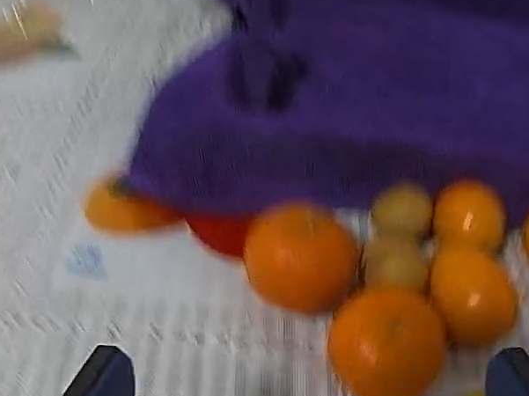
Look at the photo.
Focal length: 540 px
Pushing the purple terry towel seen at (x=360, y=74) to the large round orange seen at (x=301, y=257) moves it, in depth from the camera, closer
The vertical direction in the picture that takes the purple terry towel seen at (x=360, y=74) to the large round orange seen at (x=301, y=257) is down.
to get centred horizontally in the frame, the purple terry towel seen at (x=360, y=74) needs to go left.
